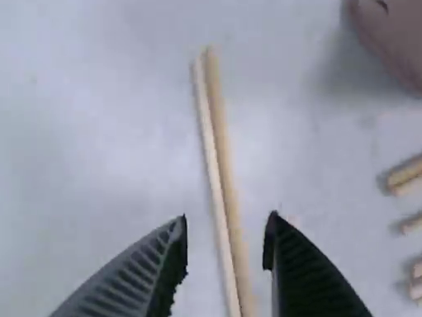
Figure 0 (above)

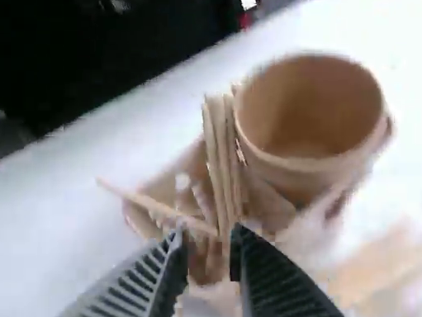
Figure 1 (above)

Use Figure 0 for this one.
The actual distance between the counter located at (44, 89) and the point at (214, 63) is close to 10.2 cm.
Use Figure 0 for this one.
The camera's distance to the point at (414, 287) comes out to 16.5 cm.
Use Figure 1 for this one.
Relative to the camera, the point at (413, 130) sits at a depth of 37.7 cm.
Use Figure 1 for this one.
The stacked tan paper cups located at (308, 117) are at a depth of 24.8 cm.
